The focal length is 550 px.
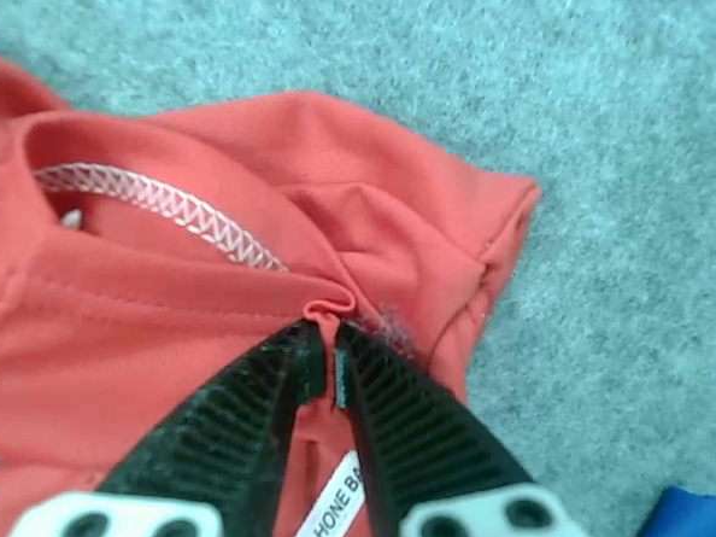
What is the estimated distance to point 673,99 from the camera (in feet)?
0.434

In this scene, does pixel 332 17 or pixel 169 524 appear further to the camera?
pixel 332 17

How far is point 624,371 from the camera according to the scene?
143 mm

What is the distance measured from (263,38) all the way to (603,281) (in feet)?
0.332

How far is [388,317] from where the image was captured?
0.128 m

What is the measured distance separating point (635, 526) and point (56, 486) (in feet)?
0.490

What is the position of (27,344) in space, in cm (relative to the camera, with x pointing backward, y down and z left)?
(-11.8, 1.6, 7.0)

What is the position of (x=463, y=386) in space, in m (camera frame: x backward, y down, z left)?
(-0.131, 0.028, -0.025)

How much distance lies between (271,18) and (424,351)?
8.3 centimetres

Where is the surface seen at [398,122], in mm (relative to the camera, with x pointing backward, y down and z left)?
(-128, -34, -9)

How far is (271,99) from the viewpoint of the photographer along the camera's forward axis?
0.118m

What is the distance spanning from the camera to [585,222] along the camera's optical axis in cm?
13.6

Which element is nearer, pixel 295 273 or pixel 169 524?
pixel 169 524

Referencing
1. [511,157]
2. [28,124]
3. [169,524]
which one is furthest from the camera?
[511,157]

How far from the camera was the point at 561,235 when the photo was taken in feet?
0.445

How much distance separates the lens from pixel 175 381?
0.413ft

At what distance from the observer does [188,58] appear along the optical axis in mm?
122

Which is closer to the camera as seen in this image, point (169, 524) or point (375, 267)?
point (169, 524)

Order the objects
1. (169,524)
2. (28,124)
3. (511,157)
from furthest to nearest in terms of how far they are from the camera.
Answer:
(511,157)
(28,124)
(169,524)

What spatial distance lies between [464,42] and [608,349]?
8.5 cm

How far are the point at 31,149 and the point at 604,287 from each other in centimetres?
13.5

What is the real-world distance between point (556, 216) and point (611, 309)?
29 millimetres

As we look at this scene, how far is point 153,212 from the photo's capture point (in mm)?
120
